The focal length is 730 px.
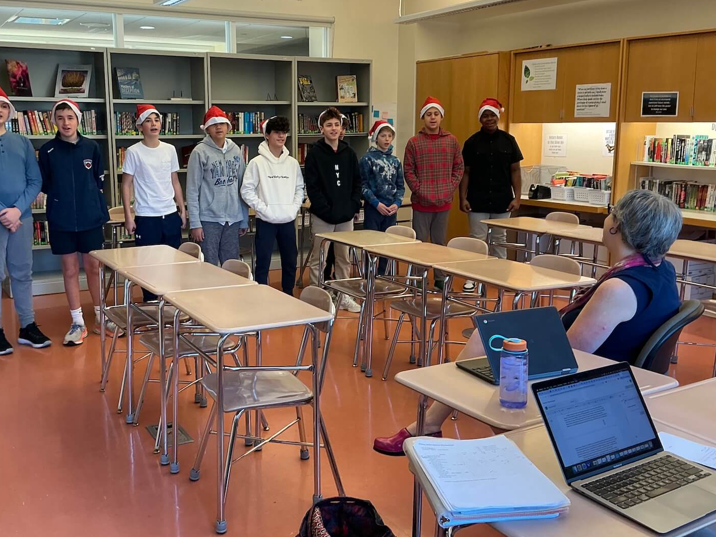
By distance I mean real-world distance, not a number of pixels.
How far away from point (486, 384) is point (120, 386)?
108 inches

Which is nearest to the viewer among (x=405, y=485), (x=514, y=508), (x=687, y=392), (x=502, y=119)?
(x=514, y=508)

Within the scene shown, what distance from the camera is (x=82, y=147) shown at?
5071 millimetres

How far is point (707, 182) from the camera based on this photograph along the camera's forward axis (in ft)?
21.7

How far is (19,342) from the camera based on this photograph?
5103mm

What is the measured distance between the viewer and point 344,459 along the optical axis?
342cm

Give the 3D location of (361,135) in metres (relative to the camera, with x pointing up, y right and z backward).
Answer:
(1.54, 0.04, -8.45)

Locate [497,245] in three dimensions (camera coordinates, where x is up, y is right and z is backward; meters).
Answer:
(0.20, 1.17, -6.22)

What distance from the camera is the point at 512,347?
2.04 m

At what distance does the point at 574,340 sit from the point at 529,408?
0.55 metres

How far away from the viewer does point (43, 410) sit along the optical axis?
3.95m

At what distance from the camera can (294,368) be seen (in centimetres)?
297

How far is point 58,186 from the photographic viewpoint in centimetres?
500

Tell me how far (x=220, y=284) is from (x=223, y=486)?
3.53 ft

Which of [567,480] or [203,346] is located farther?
[203,346]

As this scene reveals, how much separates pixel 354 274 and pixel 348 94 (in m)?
2.50

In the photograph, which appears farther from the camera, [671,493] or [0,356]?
[0,356]

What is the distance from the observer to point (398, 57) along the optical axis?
353 inches

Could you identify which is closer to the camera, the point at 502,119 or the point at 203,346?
the point at 203,346

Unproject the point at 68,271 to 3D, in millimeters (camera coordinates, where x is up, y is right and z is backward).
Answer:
(-19, -2088, -5166)

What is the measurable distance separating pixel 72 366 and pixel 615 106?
16.9ft

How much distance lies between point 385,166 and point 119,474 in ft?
12.2

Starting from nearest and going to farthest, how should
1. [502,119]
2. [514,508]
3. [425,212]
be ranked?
[514,508]
[425,212]
[502,119]
